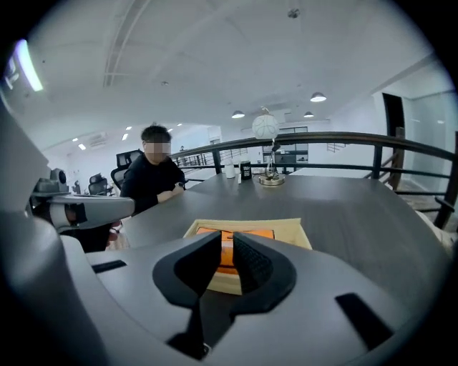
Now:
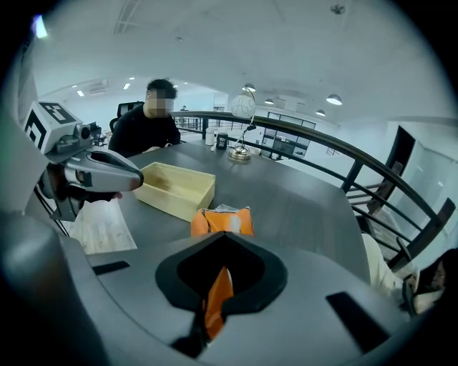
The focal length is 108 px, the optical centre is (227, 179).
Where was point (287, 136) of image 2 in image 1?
[285, 147]
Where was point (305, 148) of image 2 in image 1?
[305, 153]
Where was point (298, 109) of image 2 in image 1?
[287, 118]
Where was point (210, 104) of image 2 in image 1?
[206, 139]
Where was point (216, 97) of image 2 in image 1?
[209, 131]
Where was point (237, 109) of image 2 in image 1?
[264, 131]
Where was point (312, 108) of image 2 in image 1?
[299, 113]
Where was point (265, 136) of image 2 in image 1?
[264, 154]
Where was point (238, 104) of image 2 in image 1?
[263, 125]
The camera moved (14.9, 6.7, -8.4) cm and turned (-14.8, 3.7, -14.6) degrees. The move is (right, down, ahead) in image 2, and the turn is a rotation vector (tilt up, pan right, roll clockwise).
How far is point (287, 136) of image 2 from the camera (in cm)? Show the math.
Match in image 1: (285, 147)
Lens distortion: too large to triangulate
Depth by eye: about 565.5 cm
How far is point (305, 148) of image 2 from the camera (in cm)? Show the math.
Match in image 1: (305, 153)
Lens distortion: too large to triangulate
Depth by eye: about 524.1 cm
